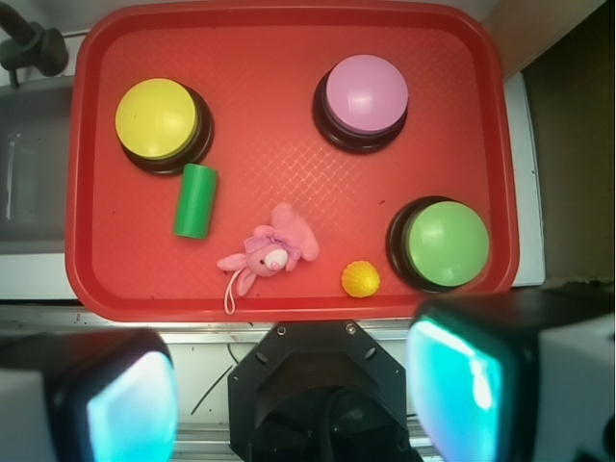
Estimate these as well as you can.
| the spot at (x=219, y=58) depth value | 302 mm |
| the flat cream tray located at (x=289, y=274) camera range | flat cream tray not visible |
